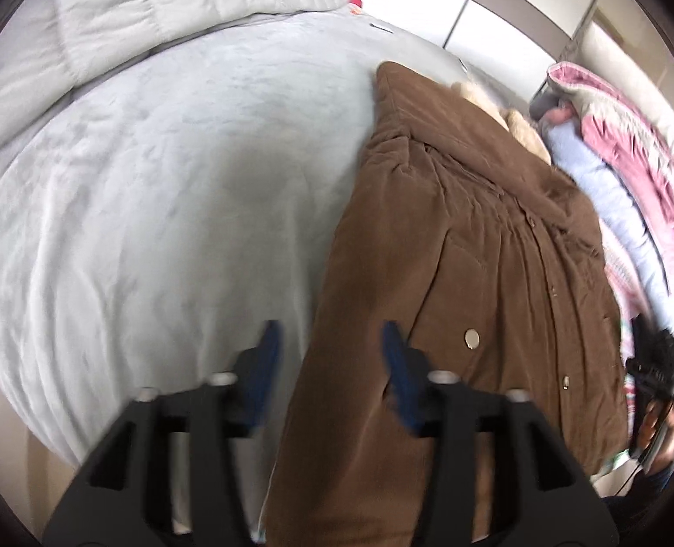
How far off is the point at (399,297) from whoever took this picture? 0.16 m, roughly.
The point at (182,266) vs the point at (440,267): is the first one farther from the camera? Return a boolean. false
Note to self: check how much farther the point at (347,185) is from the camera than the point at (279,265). The point at (347,185) is farther by 0.06 m.
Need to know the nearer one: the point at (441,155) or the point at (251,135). I'd say the point at (251,135).
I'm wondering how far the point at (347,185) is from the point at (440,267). I'd say 0.11 m.
